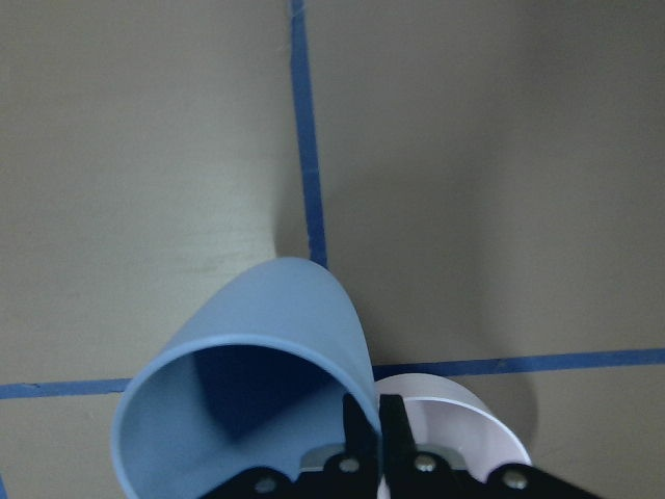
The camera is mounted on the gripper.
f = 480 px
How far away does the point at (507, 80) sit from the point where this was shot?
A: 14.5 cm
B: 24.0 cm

B

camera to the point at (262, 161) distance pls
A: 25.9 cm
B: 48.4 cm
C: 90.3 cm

A

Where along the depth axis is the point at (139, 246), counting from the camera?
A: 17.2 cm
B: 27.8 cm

B

